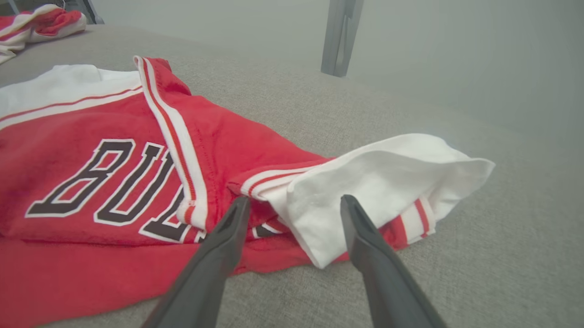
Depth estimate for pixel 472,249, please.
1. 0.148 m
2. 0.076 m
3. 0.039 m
1

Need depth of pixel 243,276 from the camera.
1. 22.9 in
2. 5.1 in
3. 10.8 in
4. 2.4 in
2

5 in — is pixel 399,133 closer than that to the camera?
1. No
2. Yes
1

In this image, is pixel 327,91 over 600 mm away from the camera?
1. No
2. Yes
1

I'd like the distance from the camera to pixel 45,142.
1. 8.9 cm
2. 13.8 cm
2

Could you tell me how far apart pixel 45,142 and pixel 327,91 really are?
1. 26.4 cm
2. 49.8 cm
1

